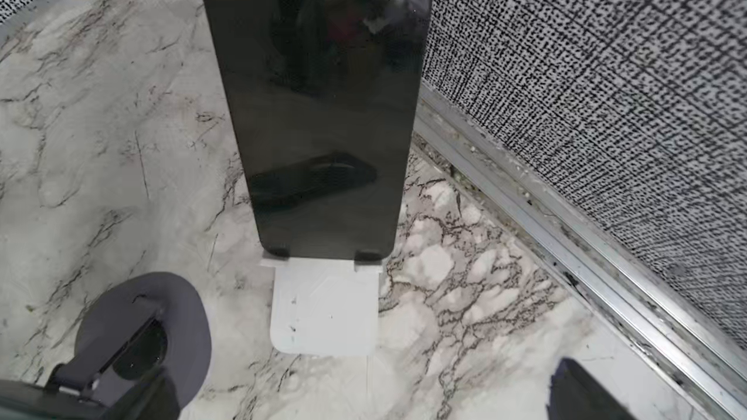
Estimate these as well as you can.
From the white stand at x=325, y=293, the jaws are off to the right as seen in the photo.
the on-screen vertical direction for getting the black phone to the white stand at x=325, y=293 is down
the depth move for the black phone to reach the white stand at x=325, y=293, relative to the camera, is farther
